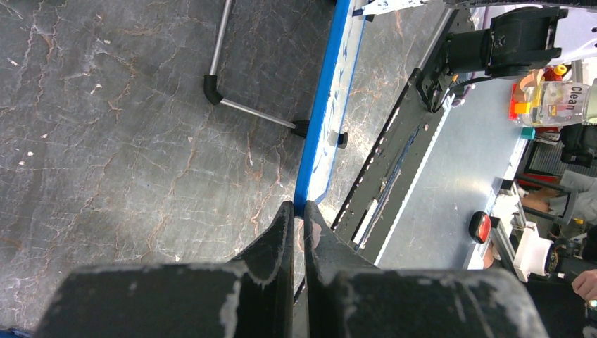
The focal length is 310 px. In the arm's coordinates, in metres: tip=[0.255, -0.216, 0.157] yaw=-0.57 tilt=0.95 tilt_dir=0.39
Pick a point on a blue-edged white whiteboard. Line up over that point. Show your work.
Blue-edged white whiteboard: pixel (316, 151)
Spot straight below the gripper: (194, 171)
Offset right in the picture: about -0.001 m
Offset up in the picture: about 0.029 m
Picture right, in the arm's axes = (cos(yaw), sin(yaw)) = (cos(-0.57), sin(-0.57)) = (0.842, -0.540)
Picture up, in the arm's axes = (-sin(yaw), cos(yaw)) = (0.540, 0.842)
Move = offset right * picture right + offset up * picture up = -0.001 * (0.842, -0.540) + 0.029 * (0.540, 0.842) = (0.015, 0.025) m
Goal = tip + move = (0.255, -0.216) + (0.015, 0.025) = (0.270, -0.191) m
Distance to move = sqrt(0.015^2 + 0.025^2) = 0.029 m
Lined up to begin with (within 0.02 m)? 0.029 >= 0.02, so no
